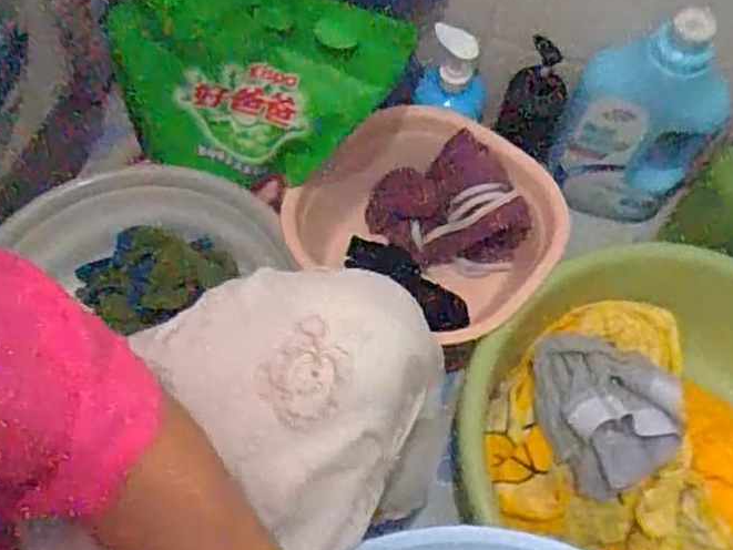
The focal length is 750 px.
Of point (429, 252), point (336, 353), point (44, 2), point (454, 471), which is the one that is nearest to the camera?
point (336, 353)

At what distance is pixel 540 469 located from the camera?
0.70 m

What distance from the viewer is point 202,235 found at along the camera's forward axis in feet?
2.68

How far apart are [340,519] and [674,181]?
0.62 m

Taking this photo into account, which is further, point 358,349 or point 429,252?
point 429,252

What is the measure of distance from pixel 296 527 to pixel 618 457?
0.36 m

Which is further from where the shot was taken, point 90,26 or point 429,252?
point 429,252

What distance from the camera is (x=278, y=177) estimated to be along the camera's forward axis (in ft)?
2.57

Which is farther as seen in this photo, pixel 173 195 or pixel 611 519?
pixel 173 195

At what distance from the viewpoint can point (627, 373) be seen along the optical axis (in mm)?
691

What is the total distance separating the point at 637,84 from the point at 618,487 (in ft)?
1.29

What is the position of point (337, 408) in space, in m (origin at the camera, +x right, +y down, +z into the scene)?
(-0.015, 0.069, 0.388)

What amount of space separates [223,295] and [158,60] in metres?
0.39

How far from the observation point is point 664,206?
90.1cm

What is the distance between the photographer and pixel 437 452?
77.8 centimetres

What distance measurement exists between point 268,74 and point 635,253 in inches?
16.56

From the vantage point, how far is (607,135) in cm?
80.8

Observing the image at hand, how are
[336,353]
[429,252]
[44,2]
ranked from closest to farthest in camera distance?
1. [336,353]
2. [44,2]
3. [429,252]

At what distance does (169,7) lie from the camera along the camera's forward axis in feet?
2.21

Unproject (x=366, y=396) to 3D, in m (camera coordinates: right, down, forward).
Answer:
(0.000, 0.064, 0.393)

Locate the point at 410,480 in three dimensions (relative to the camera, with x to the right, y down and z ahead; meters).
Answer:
(0.046, 0.214, 0.781)

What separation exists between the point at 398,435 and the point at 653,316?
43.2 cm

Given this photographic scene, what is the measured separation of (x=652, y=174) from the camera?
2.802 feet
